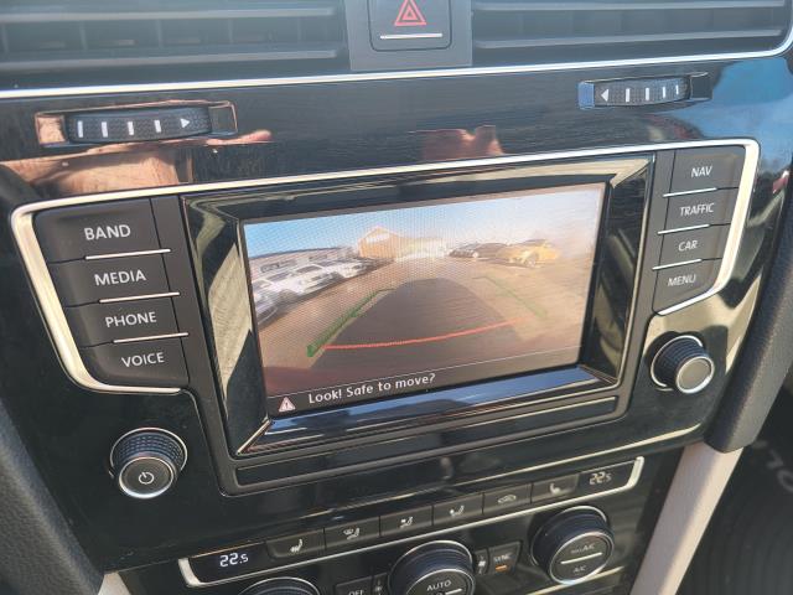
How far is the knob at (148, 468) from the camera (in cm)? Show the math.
Edges: (109, 459), (187, 459)
Actual size ≈ 3.0 cm
Size in pixels = 187 − 109 = 78 px
Focal length ≈ 600 px
Depth = focal length × actual size / size in pixels = 600 × 3.0 / 78 = 23.1 cm
